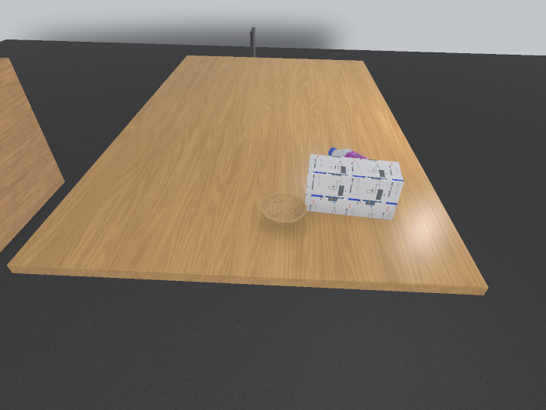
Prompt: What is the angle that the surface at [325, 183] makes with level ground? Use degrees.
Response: 90°.

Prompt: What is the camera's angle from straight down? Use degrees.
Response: 51°.

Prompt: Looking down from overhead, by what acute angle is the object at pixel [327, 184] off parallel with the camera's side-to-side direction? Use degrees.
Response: 9°.

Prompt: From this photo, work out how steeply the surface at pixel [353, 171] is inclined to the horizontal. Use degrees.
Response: 0°.

